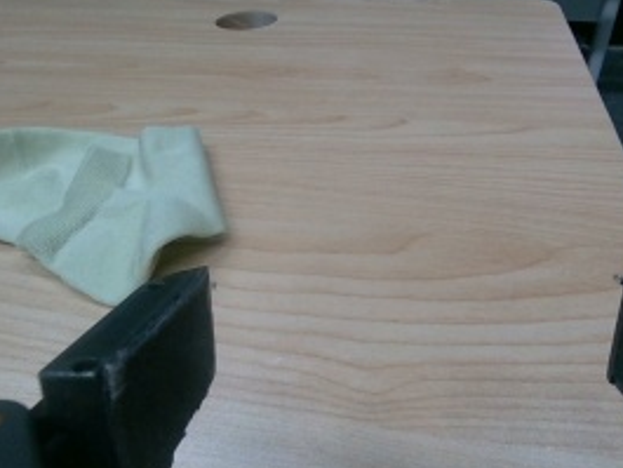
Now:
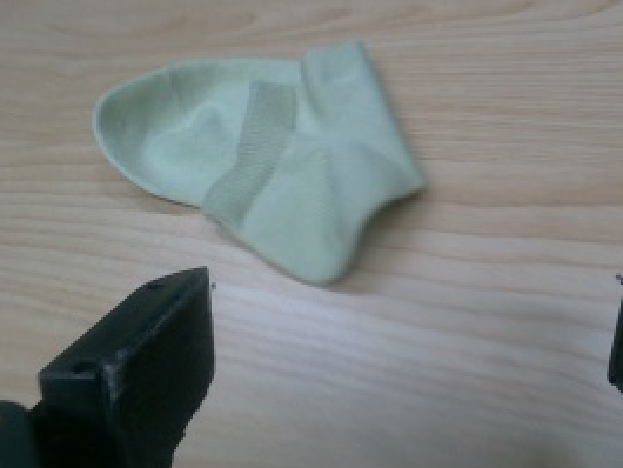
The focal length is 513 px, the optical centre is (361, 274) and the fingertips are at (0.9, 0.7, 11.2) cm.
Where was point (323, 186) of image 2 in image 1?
[137, 229]
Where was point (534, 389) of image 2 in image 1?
[290, 386]
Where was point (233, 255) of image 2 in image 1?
[41, 284]
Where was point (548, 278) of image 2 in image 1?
[317, 304]
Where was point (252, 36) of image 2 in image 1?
[108, 120]
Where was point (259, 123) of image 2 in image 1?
[88, 178]
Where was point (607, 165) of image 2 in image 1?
[377, 227]
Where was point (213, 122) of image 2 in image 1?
[50, 178]
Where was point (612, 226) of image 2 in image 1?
[373, 268]
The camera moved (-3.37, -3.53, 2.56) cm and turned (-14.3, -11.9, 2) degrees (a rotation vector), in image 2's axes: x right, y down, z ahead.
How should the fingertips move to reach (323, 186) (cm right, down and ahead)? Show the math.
Match in image 1: (137, 229)
Lens distortion: small
Corrected for the turn = (137, 229) rotated by (14.3, 11.9, -2) degrees = (244, 108)
Parallax in x = 244 - 323 = -79 px
Pixels from centre = 244 - 361 = -117 px
Depth = (focal length × move right - pixels from centre × move ahead) / parallax = (513 × (-3.37) - (-117) × 2.56) / (-79) = (-1728.81 - (-299.52)) / (-79) = -1429.29 / (-79) = 18.1 cm
Right of the camera = (x - centre x) × depth / focal length = (323 - 361) × 18.1 / 513 = -1.3 cm
Down from the camera = (y - centre y) × depth / focal length = (186 - 274) × 18.1 / 513 = -3.1 cm
Offset = (right, down, depth) - fingertips = (-1.3, -3.1, 18.1) - (0.9, 0.7, 11.2) = (-2.2, -3.8, 6.9) cm
Is that point where the fingertips would close? no
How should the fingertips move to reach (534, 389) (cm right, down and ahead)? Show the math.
Match in image 1: (290, 386)
Lens distortion: small
Corrected for the turn = (290, 386) rotated by (14.3, 11.9, -2) degrees = (400, 256)
Parallax in x = 400 - 534 = -134 px
Pixels from centre = 400 - 361 = 39 px
Depth = (focal length × move right - pixels from centre × move ahead) / parallax = (513 × (-3.37) - 39 × 2.56) / (-134) = (-1728.81 - 99.84) / (-134) = -1828.65 / (-134) = 13.6 cm
Right of the camera = (x - centre x) × depth / focal length = (534 - 361) × 13.6 / 513 = 4.6 cm
Down from the camera = (y - centre y) × depth / focal length = (389 - 274) × 13.6 / 513 = 3.0 cm
Offset = (right, down, depth) - fingertips = (4.6, 3.0, 13.6) - (0.9, 0.7, 11.2) = (3.7, 2.3, 2.4) cm
Is that point where the fingertips would close? no
